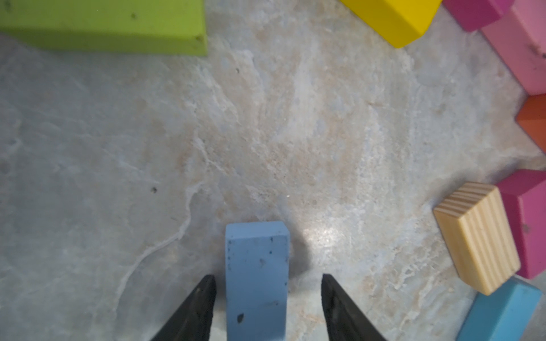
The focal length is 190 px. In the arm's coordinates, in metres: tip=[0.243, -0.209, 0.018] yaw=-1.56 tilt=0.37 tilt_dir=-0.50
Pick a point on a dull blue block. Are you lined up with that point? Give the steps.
Dull blue block: pixel (256, 274)
Going straight down, the gripper lands at: (269, 281)
Gap right in the image ≈ -0.008 m
Gap up in the image ≈ 0.011 m
Image right, in the arm's axes = (cos(yaw), sin(yaw)) = (cos(-1.56), sin(-1.56)) = (0.011, -1.000)
Image up, in the arm's axes = (-sin(yaw), cos(yaw)) = (1.000, 0.011)
Move = gap right · image right + gap up · image up = -0.008 · (0.011, -1.000) + 0.011 · (1.000, 0.011) = (0.011, 0.008) m
Goal = tip + move = (0.243, -0.209) + (0.011, 0.008) = (0.254, -0.201) m
Distance to move = √(0.011² + 0.008²) = 0.014 m
Lined up (within 0.02 m)? 0.014 < 0.02, so yes
